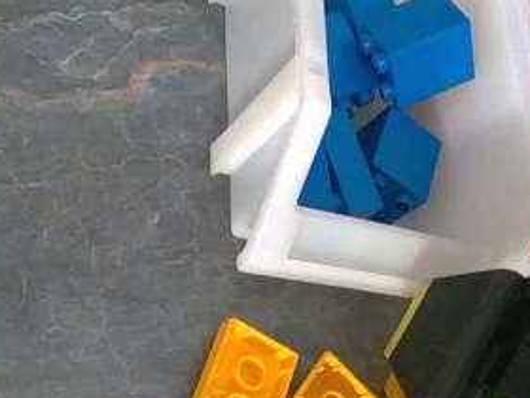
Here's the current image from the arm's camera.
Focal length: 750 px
For a grab at the centre of this view, which way would the grab be too far relative to the solid blue brick seen at <415, 42>, left or right? Answer in JSON.
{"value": "left"}
In a list sorted by increasing x-coordinate, would an object exactly at the image centre come before or after the solid blue brick seen at <415, 42>? Answer in JSON.
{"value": "before"}
